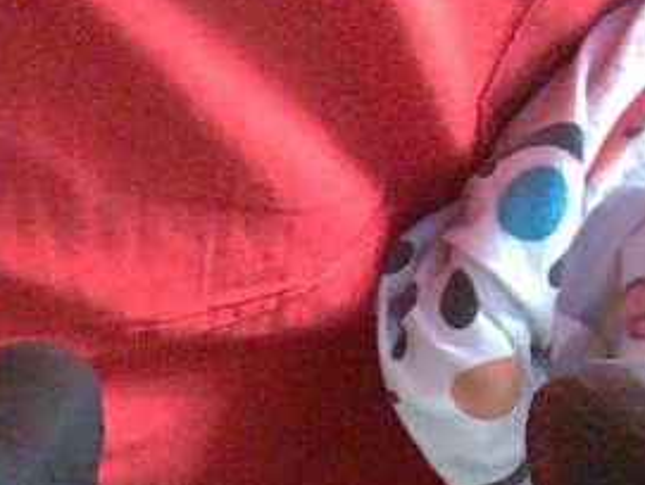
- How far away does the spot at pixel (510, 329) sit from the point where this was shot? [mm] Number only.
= 343
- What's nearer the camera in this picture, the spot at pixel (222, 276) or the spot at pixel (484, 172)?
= spot at pixel (222, 276)
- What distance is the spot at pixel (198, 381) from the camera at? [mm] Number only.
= 325
